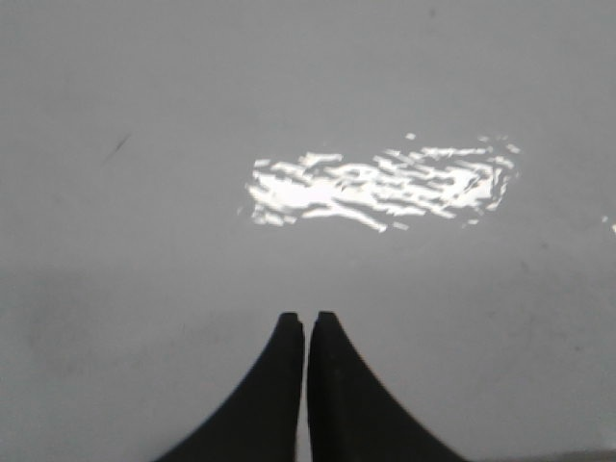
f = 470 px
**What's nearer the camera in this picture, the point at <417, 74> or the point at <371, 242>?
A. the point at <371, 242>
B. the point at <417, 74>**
A. the point at <371, 242>

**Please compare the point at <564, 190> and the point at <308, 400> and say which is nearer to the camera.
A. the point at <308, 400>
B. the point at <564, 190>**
A. the point at <308, 400>

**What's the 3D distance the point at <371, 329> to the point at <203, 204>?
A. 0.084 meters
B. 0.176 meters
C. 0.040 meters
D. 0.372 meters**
A. 0.084 meters

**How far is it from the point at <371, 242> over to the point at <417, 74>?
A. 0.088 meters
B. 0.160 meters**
A. 0.088 meters

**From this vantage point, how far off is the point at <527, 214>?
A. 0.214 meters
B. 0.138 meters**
A. 0.214 meters

